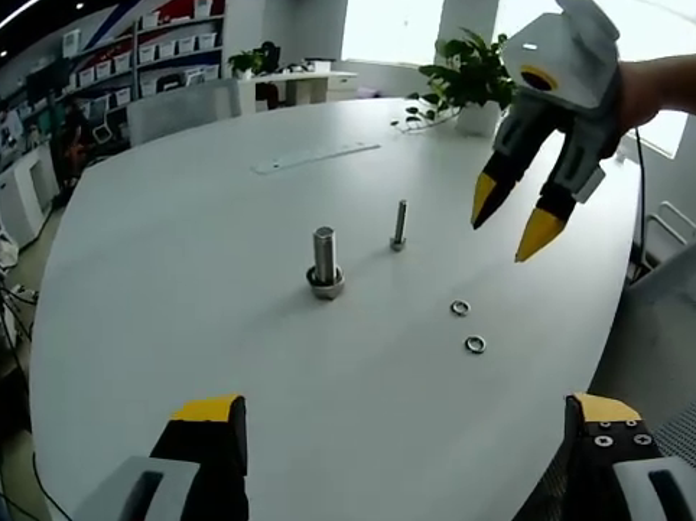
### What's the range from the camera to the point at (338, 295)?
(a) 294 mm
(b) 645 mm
(a)

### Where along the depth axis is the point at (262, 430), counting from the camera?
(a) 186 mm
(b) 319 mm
(a)

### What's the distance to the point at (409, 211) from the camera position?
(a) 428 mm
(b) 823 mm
(a)

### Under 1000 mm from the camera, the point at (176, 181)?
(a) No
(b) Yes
(b)

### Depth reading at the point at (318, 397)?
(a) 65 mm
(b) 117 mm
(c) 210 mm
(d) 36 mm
(c)

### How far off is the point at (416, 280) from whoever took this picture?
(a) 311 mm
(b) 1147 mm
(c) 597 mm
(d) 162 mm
(a)

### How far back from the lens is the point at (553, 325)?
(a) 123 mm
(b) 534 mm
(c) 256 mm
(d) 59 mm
(c)

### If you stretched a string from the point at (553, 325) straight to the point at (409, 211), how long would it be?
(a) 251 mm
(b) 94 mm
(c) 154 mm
(a)

